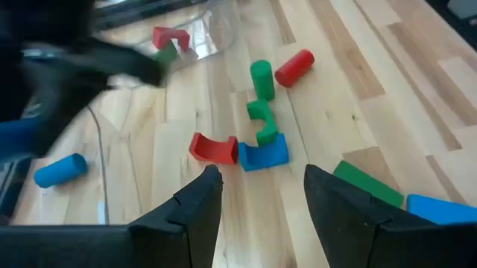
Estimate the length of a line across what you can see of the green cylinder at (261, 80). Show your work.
True size ≈ 2.8 cm
Edges: (253, 82), (272, 79)
Size in pixels = √((272 - 253)² + (82 - 79)²) = 19 px
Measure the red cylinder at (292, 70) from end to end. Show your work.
True size ≈ 6.8 cm
Edges: (279, 83), (311, 53)
Size in pixels = √((311 - 279)² + (83 - 53)²) = 44 px
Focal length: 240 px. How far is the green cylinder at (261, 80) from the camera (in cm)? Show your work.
Depth = focal length × true size / size in pixels = 240 × 2.8 / 19 = 35.4 cm
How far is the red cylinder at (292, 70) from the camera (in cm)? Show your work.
Depth = focal length × true size / size in pixels = 240 × 6.8 / 44 = 37.1 cm
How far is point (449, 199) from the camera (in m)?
0.258
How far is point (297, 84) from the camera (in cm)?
38.1
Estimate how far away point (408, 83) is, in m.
0.340
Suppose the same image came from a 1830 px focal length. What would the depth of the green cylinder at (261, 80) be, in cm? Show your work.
Depth = focal length × true size / size in pixels = 1830 × 2.8 / 19 = 269.7 cm
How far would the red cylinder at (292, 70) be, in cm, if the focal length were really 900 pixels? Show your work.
Depth = focal length × true size / size in pixels = 900 × 6.8 / 44 = 139.1 cm
